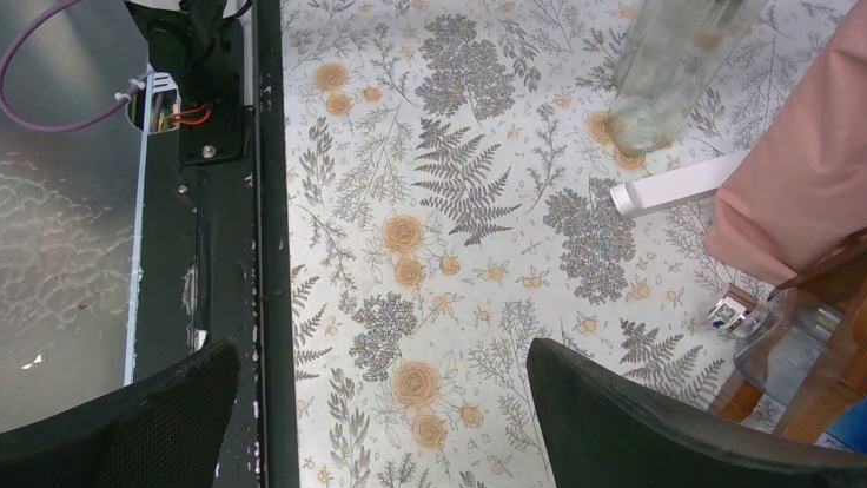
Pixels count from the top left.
<question>In 3D, how far are the fingertips from the bottle located at column 783, row 329? [cm]</question>
<answer>~35 centimeters</answer>
